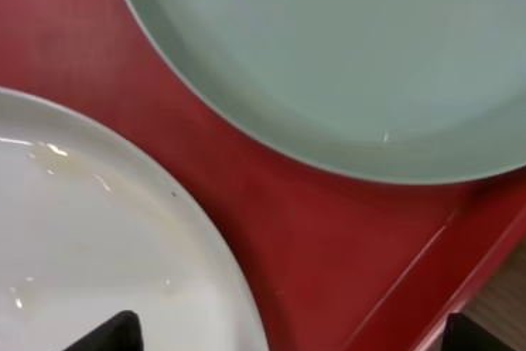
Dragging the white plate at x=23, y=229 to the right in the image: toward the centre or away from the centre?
Toward the centre.

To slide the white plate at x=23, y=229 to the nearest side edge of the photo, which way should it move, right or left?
Left.

